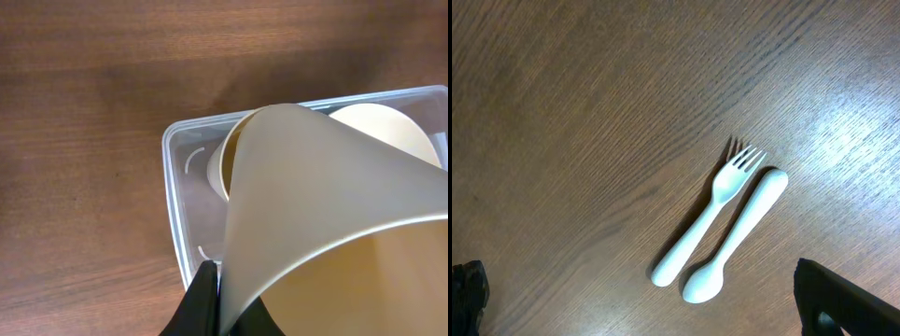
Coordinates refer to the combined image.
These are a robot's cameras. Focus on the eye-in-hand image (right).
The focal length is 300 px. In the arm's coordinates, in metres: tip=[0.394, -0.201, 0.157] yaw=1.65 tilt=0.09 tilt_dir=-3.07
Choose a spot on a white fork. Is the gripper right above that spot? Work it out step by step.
White fork: at (710, 209)
Where the gripper would land: (634, 144)
Gap right in the image ≈ 0.067 m
Gap up in the image ≈ -0.055 m
Image right, in the arm's axes = (cos(yaw), sin(yaw)) = (cos(1.65), sin(1.65)) = (-0.079, 0.997)
Image up, in the arm's axes = (-sin(yaw), cos(yaw)) = (-0.997, -0.079)
Move = gap right * image right + gap up * image up = 0.067 * (-0.079, 0.997) + (-0.055) * (-0.997, -0.079) = (0.050, 0.071) m
New position = tip + move = (0.394, -0.201) + (0.050, 0.071) = (0.444, -0.130) m
Length of the move = sqrt(0.050^2 + 0.071^2) = 0.087 m
Lined up (within 0.02 m)? 0.087 >= 0.02, so no
